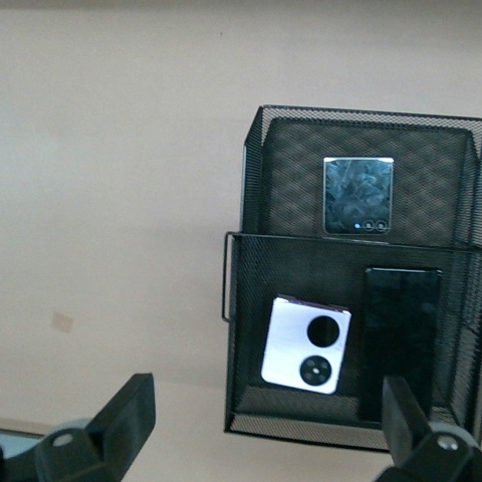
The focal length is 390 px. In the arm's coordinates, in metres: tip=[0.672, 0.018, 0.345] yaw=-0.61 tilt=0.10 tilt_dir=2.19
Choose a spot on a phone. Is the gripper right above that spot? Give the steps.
Phone: pixel (358, 183)
Spot straight below the gripper: (312, 265)
Error right in the picture ≈ 0.055 m
Error up in the picture ≈ 0.101 m
Picture right, in the arm's axes = (cos(yaw), sin(yaw)) = (cos(-0.61), sin(-0.61)) = (0.820, -0.573)
Picture up, in the arm's axes = (-sin(yaw), cos(yaw)) = (0.573, 0.820)
Move = error right × picture right + error up × picture up = 0.055 × (0.820, -0.573) + 0.101 × (0.573, 0.820) = (0.103, 0.051) m
Goal = tip + move = (0.672, 0.018) + (0.103, 0.051) = (0.775, 0.069) m
Length of the move = √(0.103² + 0.051²) = 0.115 m
Lined up (within 0.02 m)? 0.115 ≥ 0.02, so no
